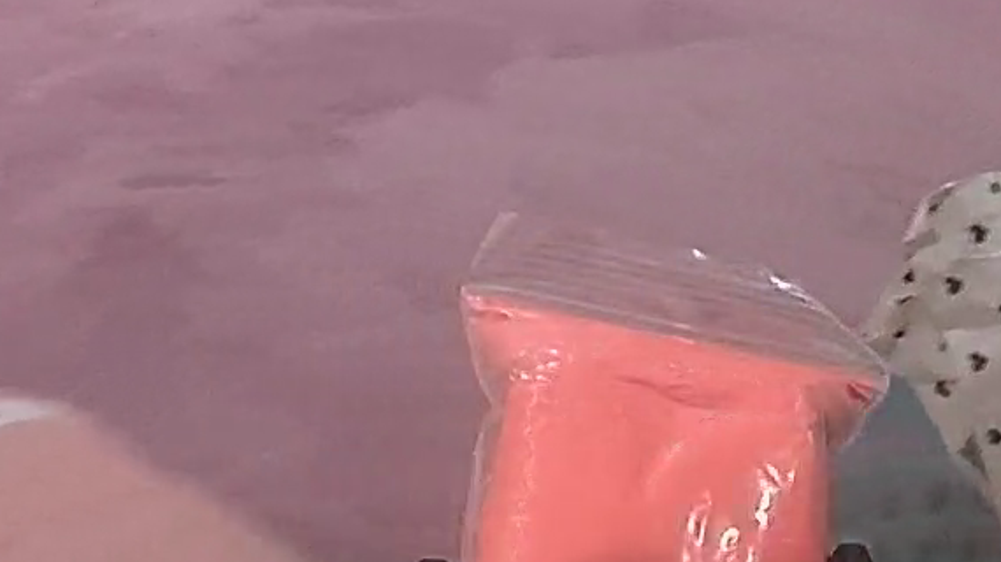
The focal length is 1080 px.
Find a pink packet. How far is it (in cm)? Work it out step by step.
Pixel: (671, 403)
Edge pixels: (474, 504), (828, 541)
Apparent span = sqrt((828 - 474)^2 + (541 - 504)^2) = 356 px
True span ≈ 3.8 cm
Depth = focal length * true span / apparent span = 1080 * 3.8 / 356 = 11.5 cm
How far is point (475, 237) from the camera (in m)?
0.742
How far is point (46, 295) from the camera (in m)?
0.675
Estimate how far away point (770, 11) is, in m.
1.098
